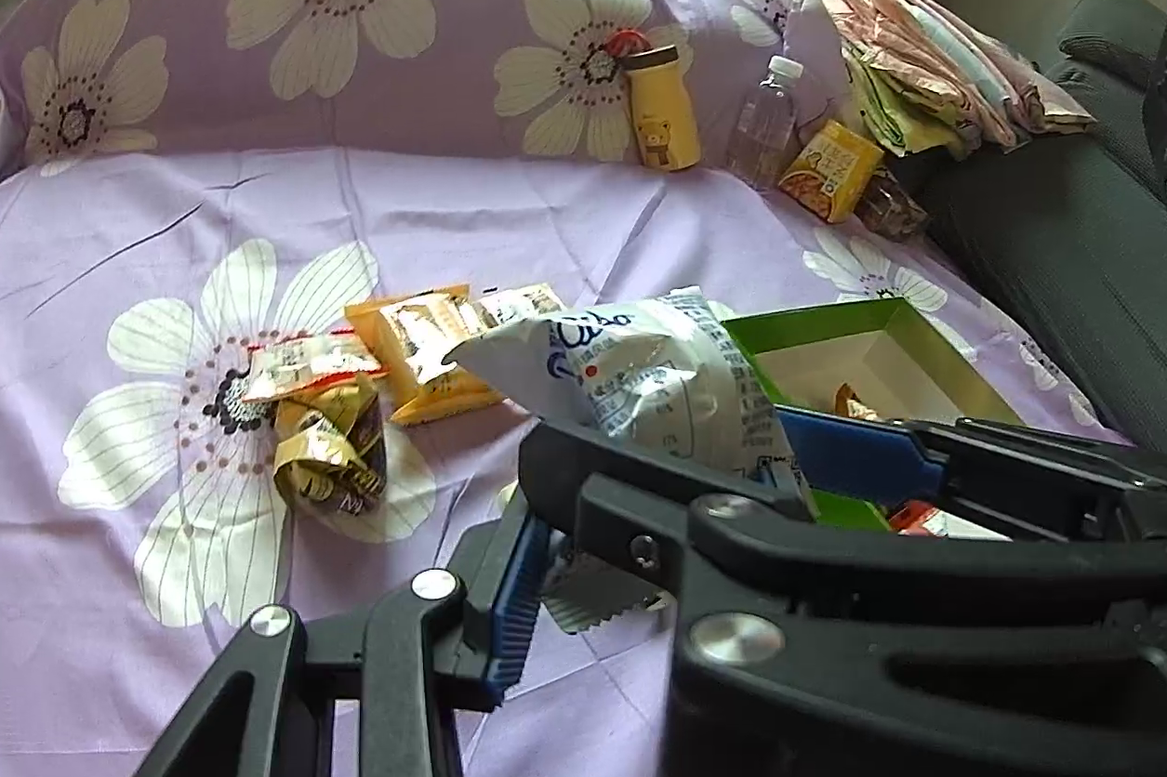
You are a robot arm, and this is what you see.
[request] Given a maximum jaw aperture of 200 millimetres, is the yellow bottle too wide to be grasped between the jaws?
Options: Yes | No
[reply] No
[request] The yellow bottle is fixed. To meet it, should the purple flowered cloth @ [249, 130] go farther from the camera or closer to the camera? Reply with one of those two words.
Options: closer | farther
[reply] farther
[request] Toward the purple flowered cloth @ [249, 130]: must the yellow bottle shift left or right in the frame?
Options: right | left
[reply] left
